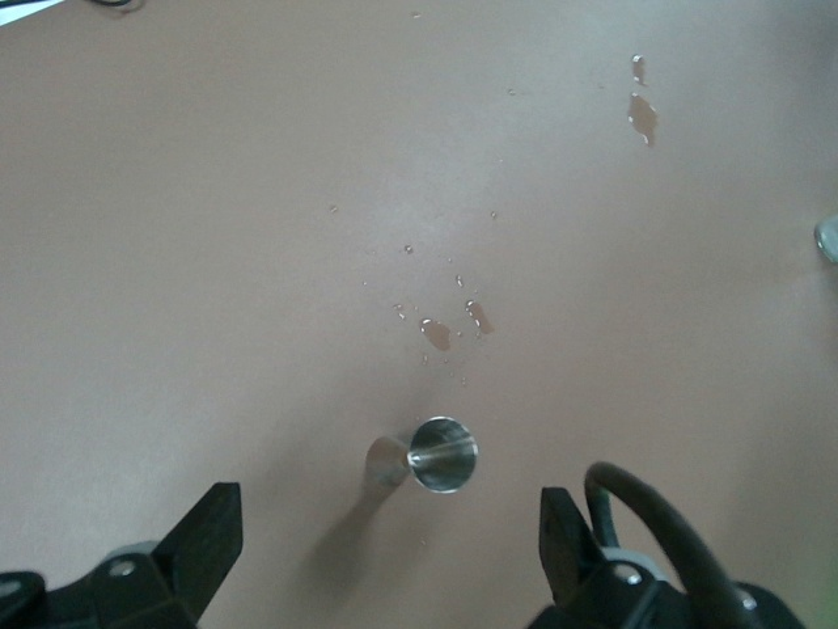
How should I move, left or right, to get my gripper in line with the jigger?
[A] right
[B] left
A
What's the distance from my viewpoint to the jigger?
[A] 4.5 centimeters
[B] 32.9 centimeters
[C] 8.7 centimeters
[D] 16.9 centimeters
B
